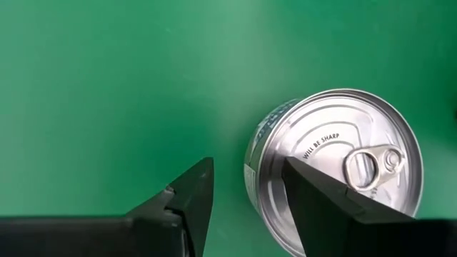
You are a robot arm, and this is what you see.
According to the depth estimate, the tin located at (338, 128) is 111 mm from the camera.
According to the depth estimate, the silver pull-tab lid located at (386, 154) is 113 mm from the camera.
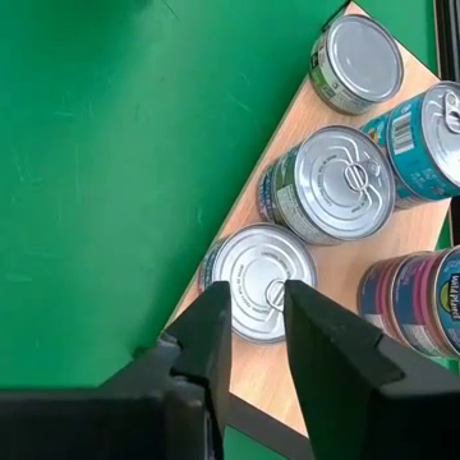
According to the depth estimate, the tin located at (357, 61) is 364 mm from the camera.
